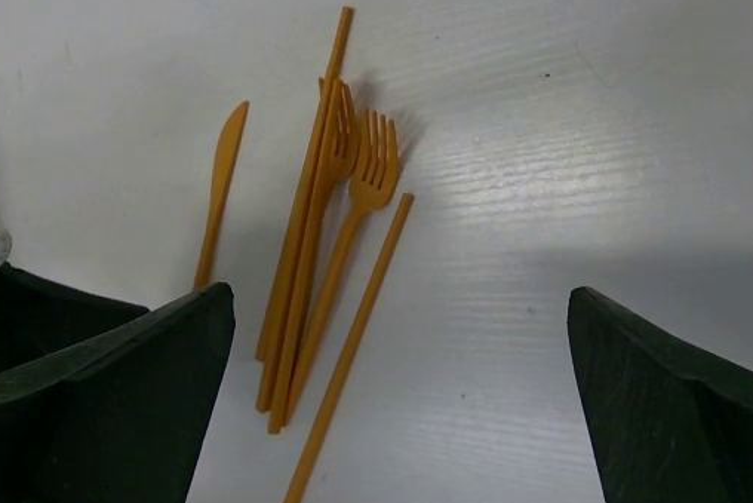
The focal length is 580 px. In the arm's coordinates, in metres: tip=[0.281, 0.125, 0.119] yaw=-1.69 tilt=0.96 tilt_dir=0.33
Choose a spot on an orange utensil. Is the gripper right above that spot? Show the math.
Orange utensil: at (231, 135)
Spot straight below the gripper: (540, 262)
Error right in the image: about -0.173 m
Error up in the image: about 0.060 m
Image right, in the arm's axes = (cos(yaw), sin(yaw)) = (cos(-1.69), sin(-1.69)) = (-0.119, -0.993)
Image up, in the arm's axes = (-sin(yaw), cos(yaw)) = (0.993, -0.119)
Move = error right * image right + error up * image up = -0.173 * (-0.119, -0.993) + 0.060 * (0.993, -0.119) = (0.080, 0.165) m
Goal = tip + move = (0.281, 0.125) + (0.080, 0.165) = (0.361, 0.290) m
Length of the move = sqrt(0.080^2 + 0.165^2) = 0.183 m
Lined up (within 0.02 m)? 0.183 >= 0.02, so no
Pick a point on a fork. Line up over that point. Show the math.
Fork: at (375, 175)
Spot straight below the gripper: (540, 262)
Error right in the image: about -0.079 m
Error up in the image: about 0.036 m
Image right, in the arm's axes = (cos(yaw), sin(yaw)) = (cos(-1.69), sin(-1.69)) = (-0.119, -0.993)
Image up, in the arm's axes = (-sin(yaw), cos(yaw)) = (0.993, -0.119)
Move = error right * image right + error up * image up = -0.079 * (-0.119, -0.993) + 0.036 * (0.993, -0.119) = (0.045, 0.074) m
Goal = tip + move = (0.281, 0.125) + (0.045, 0.074) = (0.326, 0.199) m
Length of the move = sqrt(0.045^2 + 0.074^2) = 0.087 m
Lined up before moving (within 0.02 m)? 0.087 >= 0.02, so no
